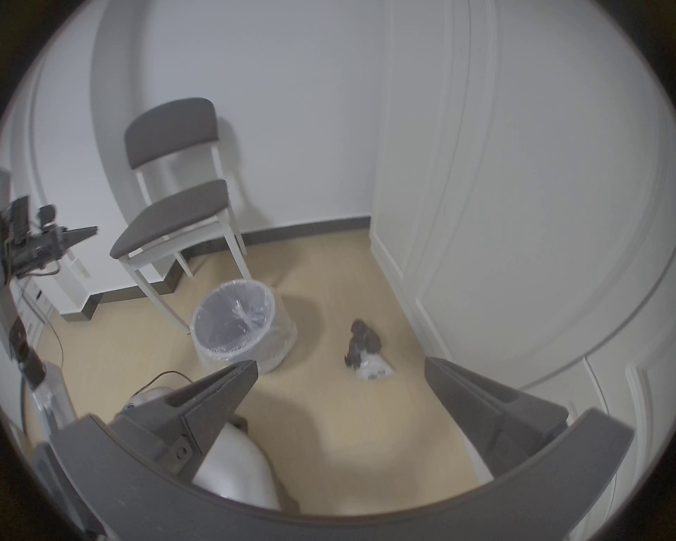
Prompt: Need the closer of the spot at (361, 431) and the spot at (274, 167) to the camera.
Options: the spot at (274, 167) | the spot at (361, 431)
Response: the spot at (361, 431)

Prompt: If I'm looking through this camera, how far away is the spot at (464, 261)?
Options: 70.6 cm | 147.3 cm | 33.8 cm | 307.5 cm
Response: 33.8 cm

Prompt: what is distance of the spot at (320, 231) to the camera
Options: 67.4 cm | 107.3 cm
Response: 107.3 cm

